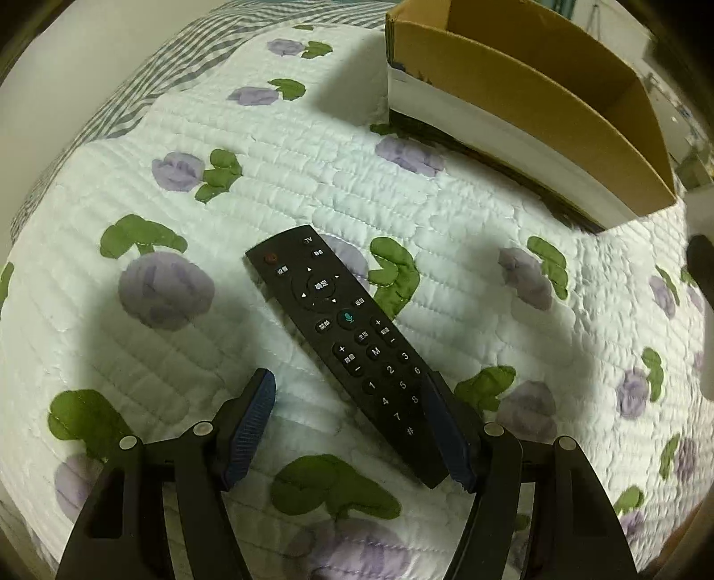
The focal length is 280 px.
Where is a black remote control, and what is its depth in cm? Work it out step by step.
Pixel: (340, 321)
Opposite edges: (334, 374), (394, 326)
Size in the image = sqrt((394 - 334)**2 + (374 - 326)**2) = 77 px
Physical size ~ 3.5 cm
Depth = focal length * physical size / size in the image = 280 * 3.5 / 77 = 12.7 cm
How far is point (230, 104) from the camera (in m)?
0.162
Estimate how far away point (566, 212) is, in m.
0.161
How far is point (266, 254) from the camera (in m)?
0.134
